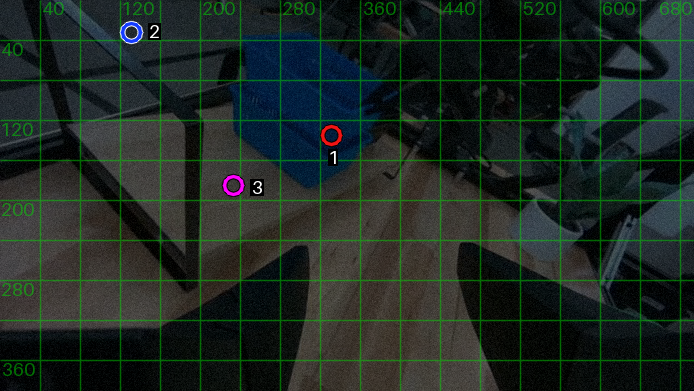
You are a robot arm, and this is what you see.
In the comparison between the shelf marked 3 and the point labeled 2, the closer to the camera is the shelf marked 3.
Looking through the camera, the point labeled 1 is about 0.36 m away.
